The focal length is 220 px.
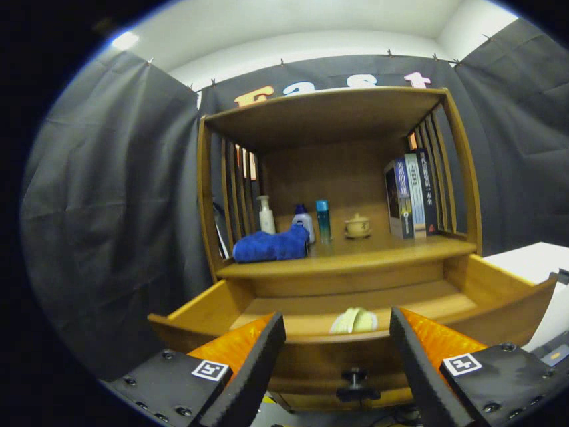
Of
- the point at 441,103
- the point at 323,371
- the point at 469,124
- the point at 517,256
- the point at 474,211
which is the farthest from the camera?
the point at 469,124

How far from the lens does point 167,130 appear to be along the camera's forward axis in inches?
48.04

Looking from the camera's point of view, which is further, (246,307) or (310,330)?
(246,307)

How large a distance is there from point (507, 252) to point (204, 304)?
3.282 ft

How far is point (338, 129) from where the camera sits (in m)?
0.609

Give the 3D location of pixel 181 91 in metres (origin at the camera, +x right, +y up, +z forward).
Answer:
(-0.939, 1.150, 1.391)

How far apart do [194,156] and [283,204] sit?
0.995m

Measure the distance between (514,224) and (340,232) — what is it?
3.855 feet

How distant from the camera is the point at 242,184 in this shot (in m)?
0.656

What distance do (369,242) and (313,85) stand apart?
1.379 metres

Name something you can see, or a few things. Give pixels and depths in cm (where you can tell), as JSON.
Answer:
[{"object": "small lidded pot", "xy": [357, 226], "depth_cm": 64.7}, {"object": "blue cloth", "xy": [270, 245], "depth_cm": 49.2}, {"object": "white-and-blue bottle", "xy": [303, 220]}, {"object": "white pump bottle", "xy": [266, 214], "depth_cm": 72.5}, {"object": "dark knob", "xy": [356, 381]}, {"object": "wooden drawer", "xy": [504, 292], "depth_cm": 18.4}]

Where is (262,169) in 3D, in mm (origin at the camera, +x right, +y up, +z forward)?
(-88, 192, 821)

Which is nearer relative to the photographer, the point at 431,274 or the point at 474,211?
the point at 474,211

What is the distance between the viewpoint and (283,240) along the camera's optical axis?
1.622 feet

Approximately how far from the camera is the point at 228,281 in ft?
1.462

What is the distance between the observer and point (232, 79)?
1.552m

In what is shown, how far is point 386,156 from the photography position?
2.291 feet

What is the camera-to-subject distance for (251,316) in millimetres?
439
